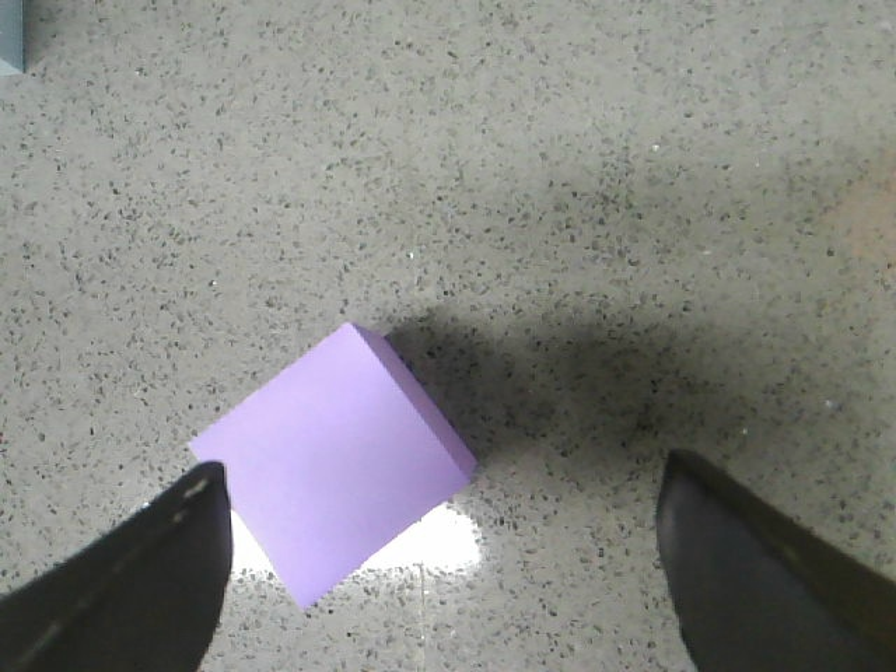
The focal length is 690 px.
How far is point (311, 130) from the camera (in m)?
0.275
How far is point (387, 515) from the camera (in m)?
0.196
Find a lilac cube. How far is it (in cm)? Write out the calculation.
Position in the image: (340, 451)
Opposite edges: (273, 380), (392, 538)
Size in pixels = √((392 − 273)² + (538 − 380)²) = 198 px
Real size ≈ 5.7 cm
Distance from the camera = focal length × real size / size in pixels = 690 × 5.7 / 198 = 19.9 cm
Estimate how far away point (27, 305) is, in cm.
27.6
